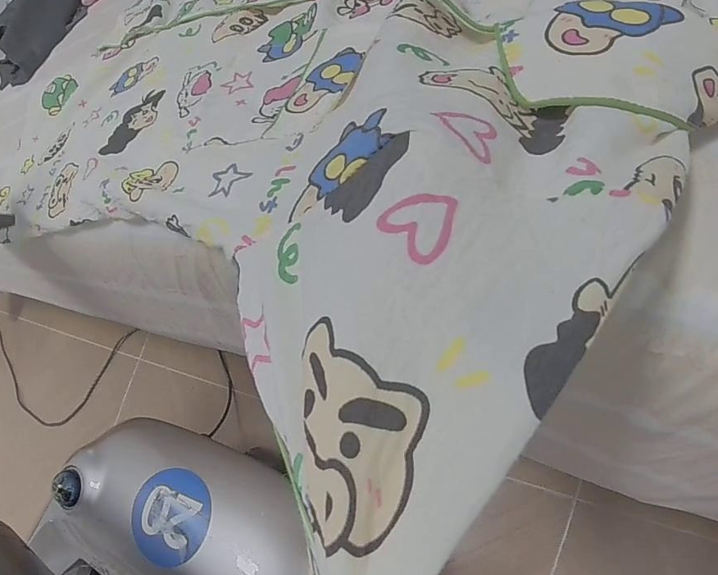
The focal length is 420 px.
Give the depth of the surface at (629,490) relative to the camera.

Its depth is about 26.3 centimetres.

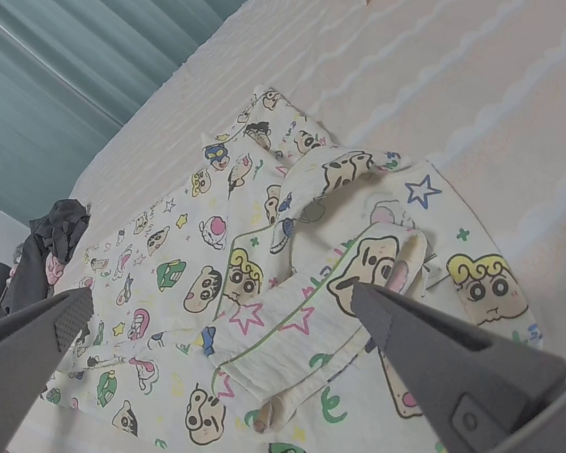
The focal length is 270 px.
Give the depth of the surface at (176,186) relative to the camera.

Its depth is about 43.4 centimetres.

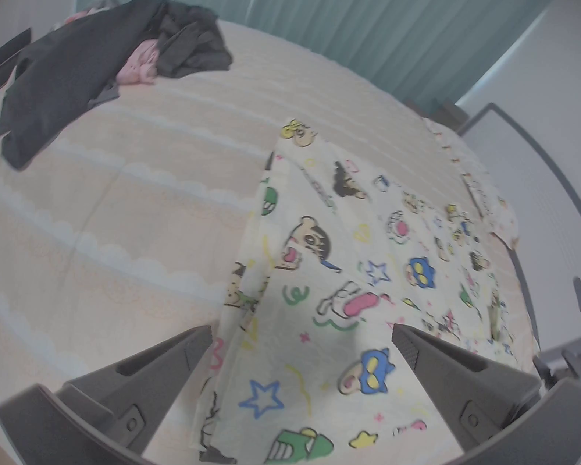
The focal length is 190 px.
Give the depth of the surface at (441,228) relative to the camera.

Its depth is about 28.0 centimetres.

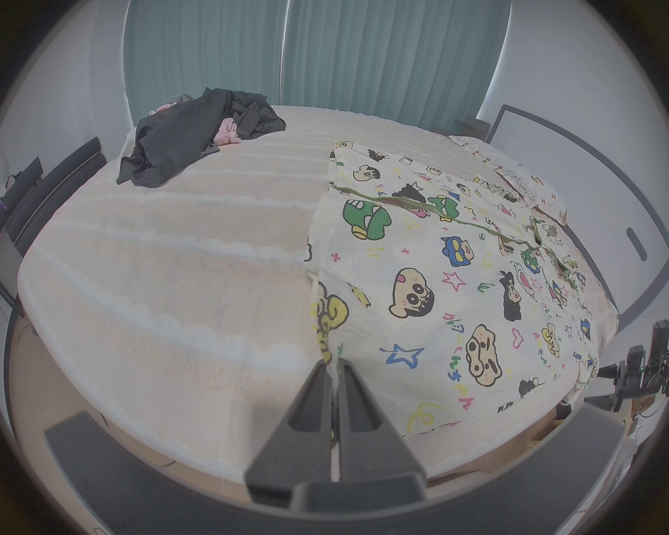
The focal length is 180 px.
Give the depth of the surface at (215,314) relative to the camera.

Its depth is about 10.6 centimetres.

